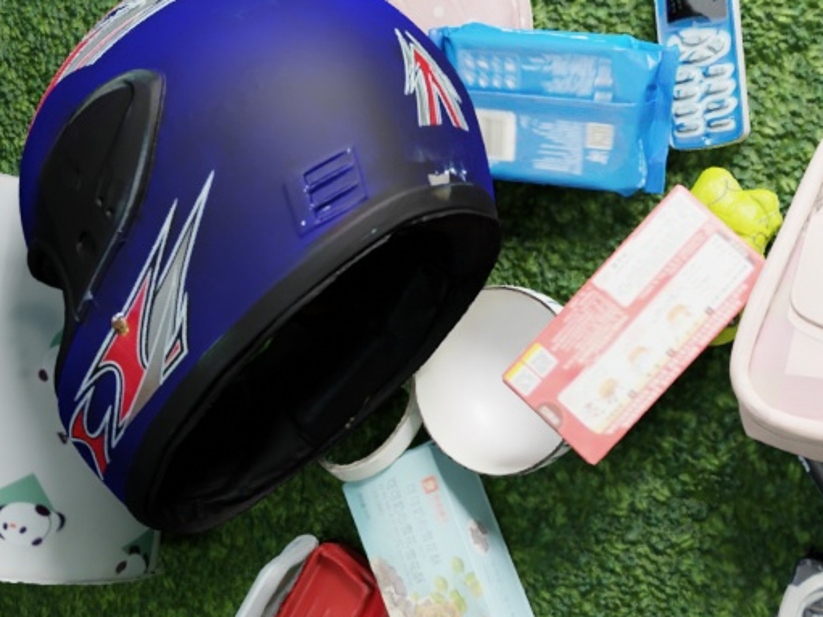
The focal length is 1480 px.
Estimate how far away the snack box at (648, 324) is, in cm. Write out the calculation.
Edge pixels: (727, 227), (546, 423)
True size ≈ 15.3 cm
Size in the image = √((727 - 546)² + (423 - 227)²) = 267 px
Distance from the camera = focal length · true size / size in the image = 1480 · 15.3 / 267 = 84.8 cm
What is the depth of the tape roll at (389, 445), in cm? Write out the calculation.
Edge pixels: (329, 474), (418, 394)
True size ≈ 7.9 cm
Size in the image = √((418 - 329)² + (474 - 394)²) = 120 px
Distance from the camera = focal length · true size / size in the image = 1480 · 7.9 / 120 = 97.4 cm
